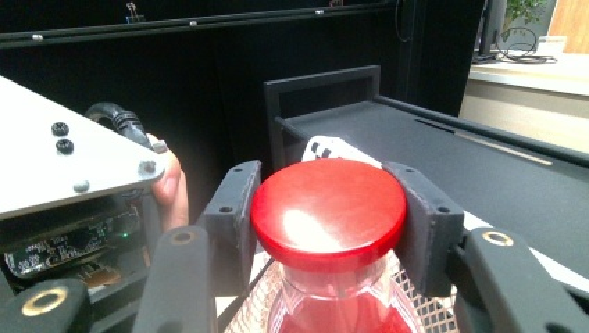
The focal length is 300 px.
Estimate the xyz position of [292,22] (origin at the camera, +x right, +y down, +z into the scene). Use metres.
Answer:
(-0.003, -0.574, 1.193)

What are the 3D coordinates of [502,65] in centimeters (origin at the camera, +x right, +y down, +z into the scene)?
(103.6, -50.3, 148.2)

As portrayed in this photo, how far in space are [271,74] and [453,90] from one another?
80.0 centimetres

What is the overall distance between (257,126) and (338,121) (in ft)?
3.39

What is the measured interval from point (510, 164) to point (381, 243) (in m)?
0.17

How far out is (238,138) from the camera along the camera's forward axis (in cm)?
128.1

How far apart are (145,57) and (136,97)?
14.3 cm

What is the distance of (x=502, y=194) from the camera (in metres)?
0.17

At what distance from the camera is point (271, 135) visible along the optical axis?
30.0cm

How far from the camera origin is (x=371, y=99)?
335 millimetres

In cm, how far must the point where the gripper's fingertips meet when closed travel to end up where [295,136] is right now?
15.3

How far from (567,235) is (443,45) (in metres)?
1.39

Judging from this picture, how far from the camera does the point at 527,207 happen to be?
0.510 feet

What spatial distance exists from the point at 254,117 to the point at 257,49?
269mm

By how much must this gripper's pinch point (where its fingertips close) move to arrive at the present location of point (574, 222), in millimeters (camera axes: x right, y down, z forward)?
(125, 18, 31)

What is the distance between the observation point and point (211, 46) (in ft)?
3.64

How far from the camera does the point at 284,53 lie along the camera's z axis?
1.22 m

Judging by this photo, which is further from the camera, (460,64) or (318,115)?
(460,64)

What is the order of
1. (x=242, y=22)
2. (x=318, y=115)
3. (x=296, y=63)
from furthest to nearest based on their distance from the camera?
1. (x=296, y=63)
2. (x=242, y=22)
3. (x=318, y=115)

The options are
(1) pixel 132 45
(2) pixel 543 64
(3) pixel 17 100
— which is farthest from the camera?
(2) pixel 543 64

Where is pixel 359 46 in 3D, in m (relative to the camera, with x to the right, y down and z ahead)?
(0.295, -0.543, 1.349)

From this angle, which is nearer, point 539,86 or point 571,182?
point 571,182

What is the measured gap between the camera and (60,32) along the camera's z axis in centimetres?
91.6

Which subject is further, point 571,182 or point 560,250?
point 571,182

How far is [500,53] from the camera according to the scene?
1707 millimetres

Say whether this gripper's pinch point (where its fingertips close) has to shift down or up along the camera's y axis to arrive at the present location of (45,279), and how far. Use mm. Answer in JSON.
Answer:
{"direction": "down", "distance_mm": 37}

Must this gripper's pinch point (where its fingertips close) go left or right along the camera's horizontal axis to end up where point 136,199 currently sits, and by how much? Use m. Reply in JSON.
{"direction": "left", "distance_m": 0.083}
